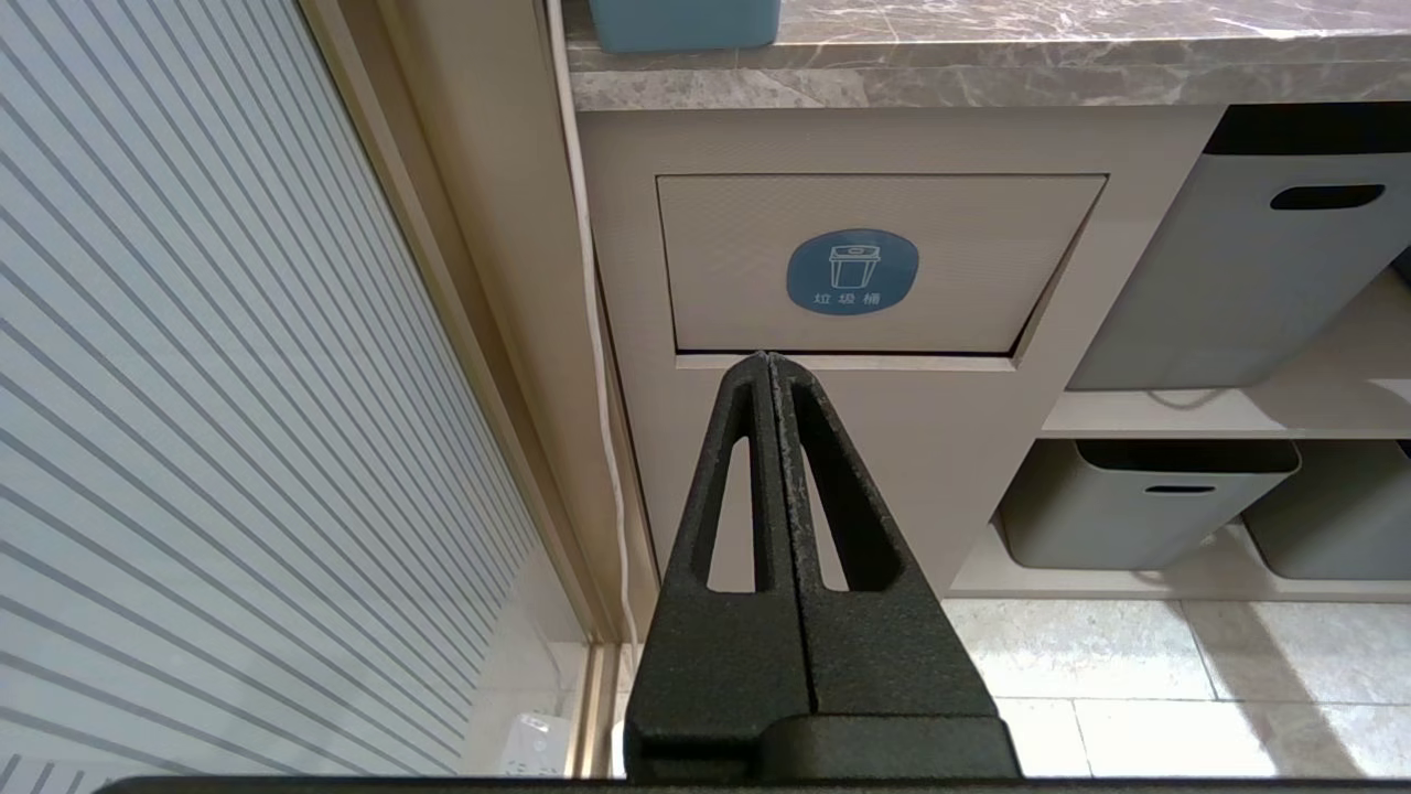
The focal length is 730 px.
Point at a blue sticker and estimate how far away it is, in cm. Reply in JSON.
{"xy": [854, 266], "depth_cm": 55.9}
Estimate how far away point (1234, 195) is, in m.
0.540
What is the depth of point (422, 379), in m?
0.435
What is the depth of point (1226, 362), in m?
0.716
